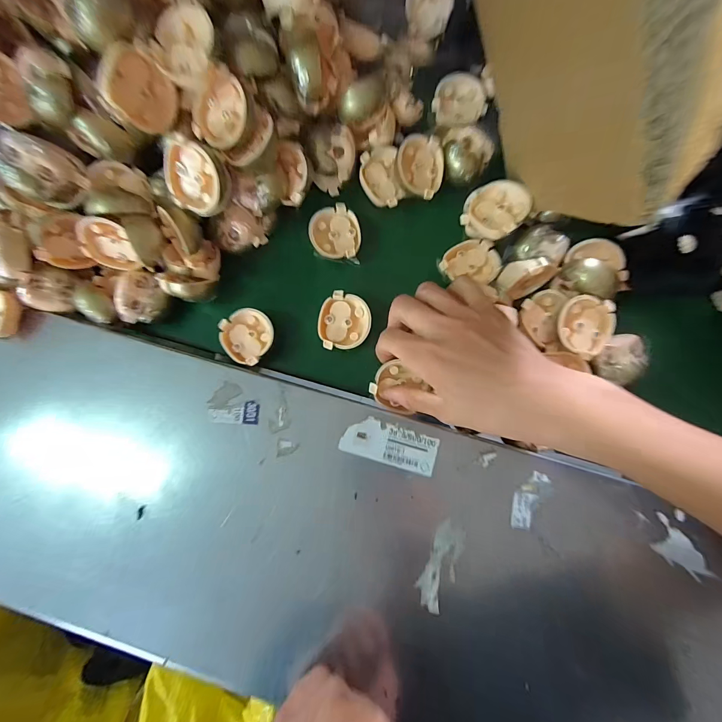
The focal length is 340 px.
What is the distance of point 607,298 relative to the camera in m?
0.280

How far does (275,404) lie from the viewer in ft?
0.942

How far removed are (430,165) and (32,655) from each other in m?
0.918

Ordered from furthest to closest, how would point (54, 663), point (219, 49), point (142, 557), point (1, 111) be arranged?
point (54, 663) > point (142, 557) > point (1, 111) > point (219, 49)

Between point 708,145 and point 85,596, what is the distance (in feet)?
2.282

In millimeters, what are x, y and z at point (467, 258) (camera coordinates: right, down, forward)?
(99, -96, 313)

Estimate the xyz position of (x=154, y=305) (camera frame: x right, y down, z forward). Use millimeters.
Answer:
(-189, -51, 308)

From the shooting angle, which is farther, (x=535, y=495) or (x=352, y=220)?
(x=352, y=220)

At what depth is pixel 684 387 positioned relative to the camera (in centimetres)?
35.8

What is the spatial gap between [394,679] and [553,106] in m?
0.481

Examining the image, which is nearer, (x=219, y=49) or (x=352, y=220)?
(x=219, y=49)

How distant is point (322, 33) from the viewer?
0.891ft

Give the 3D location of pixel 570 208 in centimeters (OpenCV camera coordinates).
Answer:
(17.5, -12.8, 28.0)

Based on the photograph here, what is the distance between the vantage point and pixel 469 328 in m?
0.230

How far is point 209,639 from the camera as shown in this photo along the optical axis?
0.521m

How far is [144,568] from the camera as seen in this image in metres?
0.489

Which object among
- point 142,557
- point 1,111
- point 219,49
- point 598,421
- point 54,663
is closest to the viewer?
point 598,421

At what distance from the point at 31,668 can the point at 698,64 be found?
0.973 metres

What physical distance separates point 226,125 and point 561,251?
299 mm

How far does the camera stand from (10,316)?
29.5 centimetres

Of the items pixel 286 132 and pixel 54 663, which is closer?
pixel 286 132

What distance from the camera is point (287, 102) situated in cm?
28.0

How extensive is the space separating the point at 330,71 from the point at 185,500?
57.3cm
